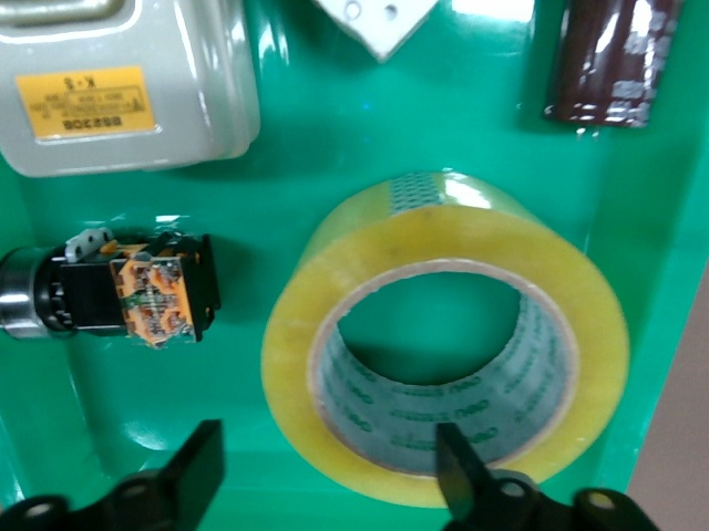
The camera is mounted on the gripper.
> To centre the green tray located at <96, 409> in the photo, should the camera be panned right or left?
left
> Is the tape located at <540, 403>'s pixel x-coordinate less than half the image width?
no
